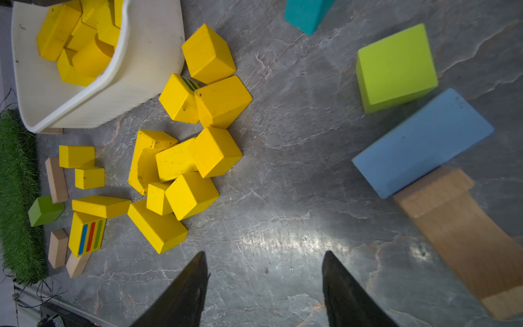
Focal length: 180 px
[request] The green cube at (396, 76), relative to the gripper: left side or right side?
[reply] right
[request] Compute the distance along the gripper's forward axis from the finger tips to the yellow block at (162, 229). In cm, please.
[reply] 7.3 centimeters
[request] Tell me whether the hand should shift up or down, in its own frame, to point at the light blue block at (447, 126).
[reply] up
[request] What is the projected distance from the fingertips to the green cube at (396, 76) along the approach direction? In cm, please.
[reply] 4.0 centimeters
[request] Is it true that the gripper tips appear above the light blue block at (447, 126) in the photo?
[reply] no
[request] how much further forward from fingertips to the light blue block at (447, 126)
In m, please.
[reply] 0.033 meters
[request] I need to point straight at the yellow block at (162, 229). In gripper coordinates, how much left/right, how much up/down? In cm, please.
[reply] left 10.3 centimeters; down 5.5 centimeters
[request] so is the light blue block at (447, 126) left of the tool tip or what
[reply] no
